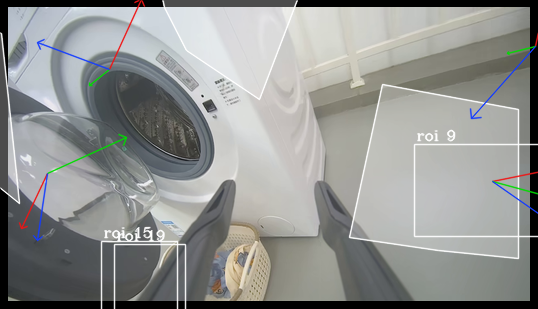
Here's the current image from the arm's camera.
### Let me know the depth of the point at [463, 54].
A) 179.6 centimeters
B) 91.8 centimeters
B

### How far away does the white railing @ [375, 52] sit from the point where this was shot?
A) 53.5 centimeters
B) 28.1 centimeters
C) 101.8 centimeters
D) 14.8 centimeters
C

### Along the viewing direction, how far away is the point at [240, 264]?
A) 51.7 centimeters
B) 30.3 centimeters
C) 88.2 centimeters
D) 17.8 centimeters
A

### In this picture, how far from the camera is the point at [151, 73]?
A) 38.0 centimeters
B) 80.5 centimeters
A

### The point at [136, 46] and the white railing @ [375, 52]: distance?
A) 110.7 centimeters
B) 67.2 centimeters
A

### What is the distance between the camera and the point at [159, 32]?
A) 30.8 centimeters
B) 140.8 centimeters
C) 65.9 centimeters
A

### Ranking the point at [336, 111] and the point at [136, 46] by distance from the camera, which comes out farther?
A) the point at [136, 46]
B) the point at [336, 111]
B

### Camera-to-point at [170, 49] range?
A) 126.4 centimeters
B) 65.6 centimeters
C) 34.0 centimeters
C

